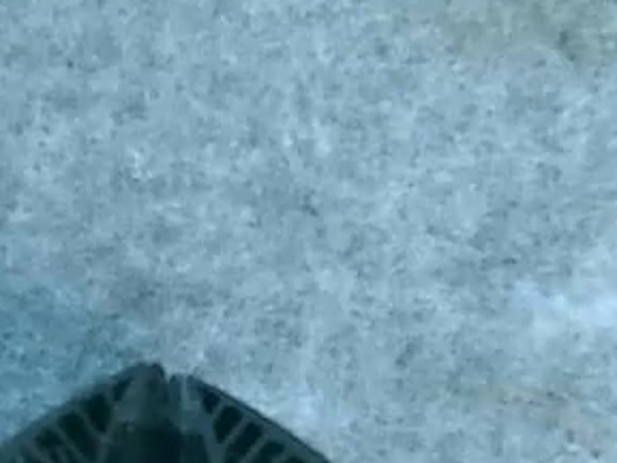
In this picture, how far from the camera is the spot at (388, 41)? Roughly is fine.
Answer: Approx. 0.15 metres.
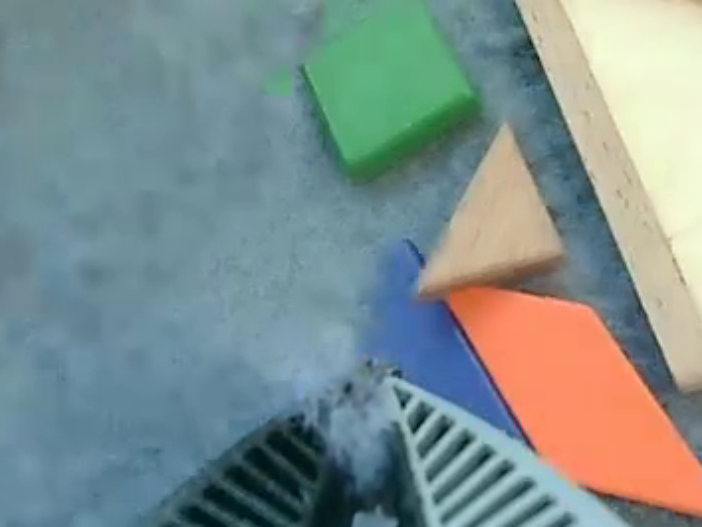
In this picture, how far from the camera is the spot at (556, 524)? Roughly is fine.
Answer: Approx. 0.09 metres.
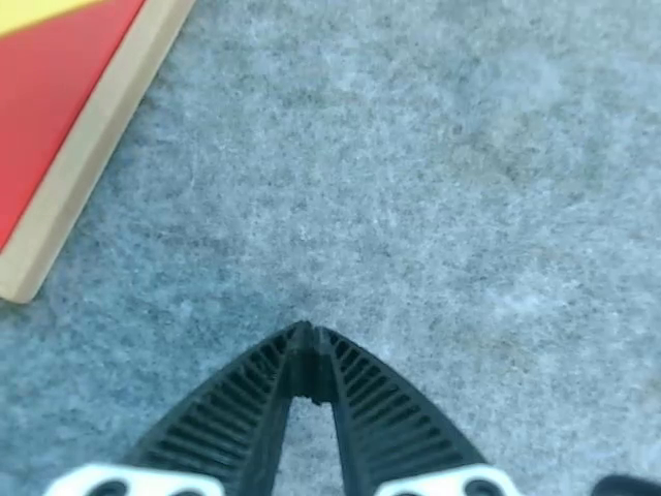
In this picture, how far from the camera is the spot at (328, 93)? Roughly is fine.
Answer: Approx. 0.15 metres.
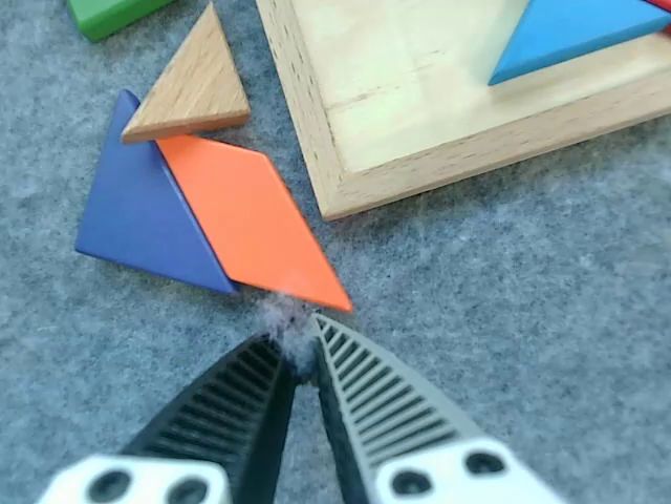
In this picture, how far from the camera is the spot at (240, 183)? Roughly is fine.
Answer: Approx. 0.13 metres.
